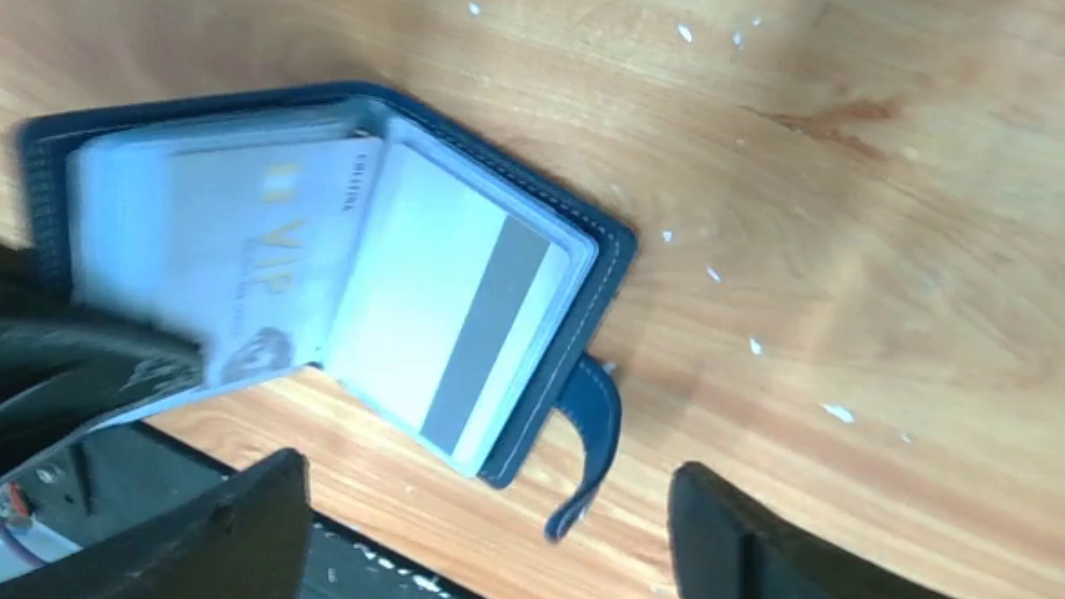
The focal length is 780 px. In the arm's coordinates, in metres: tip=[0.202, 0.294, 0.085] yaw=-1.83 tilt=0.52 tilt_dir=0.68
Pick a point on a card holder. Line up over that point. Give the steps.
Card holder: at (572, 387)
Spot straight below the gripper: (605, 314)
Gap right in the image ≈ -0.009 m
Gap up in the image ≈ -0.026 m
Image right, in the arm's axes = (cos(yaw), sin(yaw)) = (cos(-1.83), sin(-1.83)) = (-0.256, -0.967)
Image up, in the arm's axes = (-sin(yaw), cos(yaw)) = (0.967, -0.256)
Move = gap right × image right + gap up × image up = -0.009 × (-0.256, -0.967) + (-0.026) × (0.967, -0.256) = (-0.023, 0.015) m
Target = tip + move = (0.202, 0.294) + (-0.023, 0.015) = (0.179, 0.309) m
Length of the move = √((-0.023)² + 0.015²) = 0.027 m
Already lined up (within 0.02 m)? 0.027 ≥ 0.02, so no
